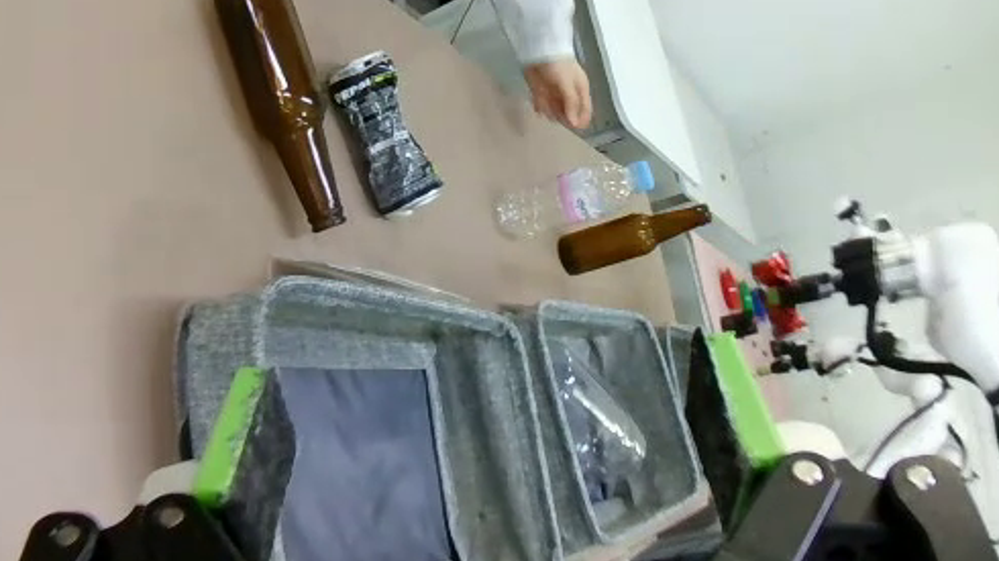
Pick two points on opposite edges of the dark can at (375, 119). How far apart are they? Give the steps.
True size ≈ 12.7 cm
Edges: (353, 63), (412, 210)
Apparent size = sqrt((412 - 353)^2 + (210 - 63)^2) = 158 px
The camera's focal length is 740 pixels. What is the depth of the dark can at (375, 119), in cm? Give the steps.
Depth = focal length * true size / apparent size = 740 * 12.7 / 158 = 59.5 cm
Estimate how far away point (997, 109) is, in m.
2.690
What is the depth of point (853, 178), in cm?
305.8
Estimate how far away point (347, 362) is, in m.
0.507
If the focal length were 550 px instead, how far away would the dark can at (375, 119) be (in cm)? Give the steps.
Depth = focal length * true size / apparent size = 550 * 12.7 / 158 = 44.2 cm
